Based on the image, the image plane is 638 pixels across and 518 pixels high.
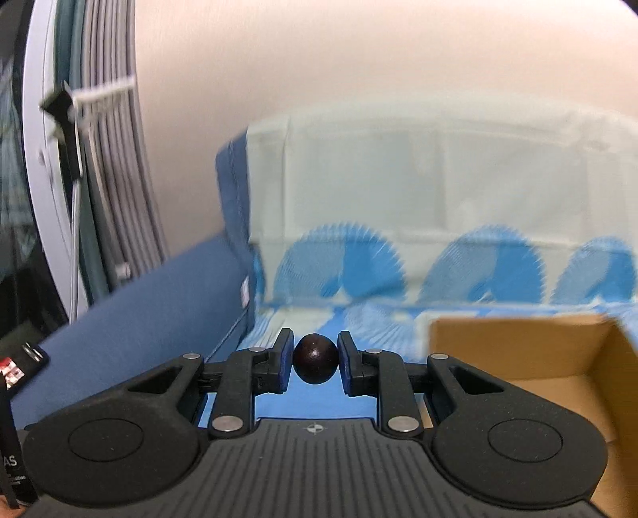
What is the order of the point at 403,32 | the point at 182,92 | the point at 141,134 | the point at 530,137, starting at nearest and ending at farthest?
the point at 530,137 → the point at 403,32 → the point at 182,92 → the point at 141,134

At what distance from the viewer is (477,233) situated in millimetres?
507

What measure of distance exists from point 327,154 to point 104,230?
0.641 metres

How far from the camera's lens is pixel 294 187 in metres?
0.593

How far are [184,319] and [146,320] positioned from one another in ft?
0.213

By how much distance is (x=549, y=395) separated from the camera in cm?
28.4

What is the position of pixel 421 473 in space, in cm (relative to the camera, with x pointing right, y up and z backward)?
(1.9, -3.7, -4.1)

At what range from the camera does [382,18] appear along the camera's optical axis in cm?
53.4

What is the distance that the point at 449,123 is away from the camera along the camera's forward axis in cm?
48.4

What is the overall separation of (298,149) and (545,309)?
62.0 centimetres

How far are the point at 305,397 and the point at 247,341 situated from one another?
211 mm

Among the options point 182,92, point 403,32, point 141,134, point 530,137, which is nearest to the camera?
point 530,137

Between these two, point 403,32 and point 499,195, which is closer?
point 499,195

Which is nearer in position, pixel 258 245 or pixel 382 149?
pixel 382 149

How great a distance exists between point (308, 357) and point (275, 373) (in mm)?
28

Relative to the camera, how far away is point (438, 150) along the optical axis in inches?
19.74

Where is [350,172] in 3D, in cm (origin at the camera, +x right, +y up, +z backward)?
(6.8, 18.4, -55.8)

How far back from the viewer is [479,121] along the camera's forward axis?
18.30 inches

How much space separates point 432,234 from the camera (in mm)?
535

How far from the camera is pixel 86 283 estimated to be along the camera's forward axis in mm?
705

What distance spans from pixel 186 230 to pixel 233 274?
473 millimetres

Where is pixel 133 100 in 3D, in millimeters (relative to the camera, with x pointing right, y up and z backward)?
(-631, 580, -773)

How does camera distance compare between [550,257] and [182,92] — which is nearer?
[550,257]
